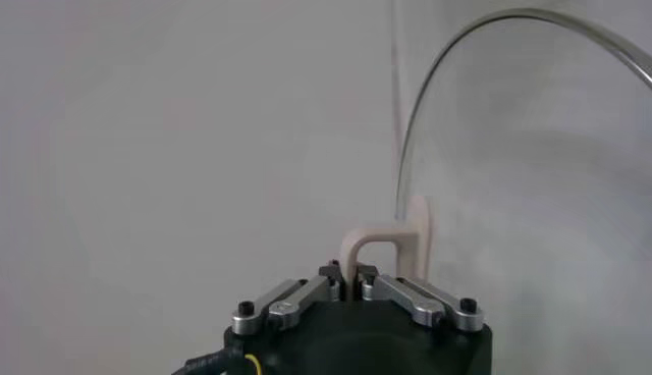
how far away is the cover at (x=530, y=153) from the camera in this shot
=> 23.2 cm
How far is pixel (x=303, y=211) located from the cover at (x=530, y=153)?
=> 34.0 cm
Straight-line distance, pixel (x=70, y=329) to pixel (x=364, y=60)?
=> 60.4 cm
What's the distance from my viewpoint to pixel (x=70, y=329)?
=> 51.2 cm
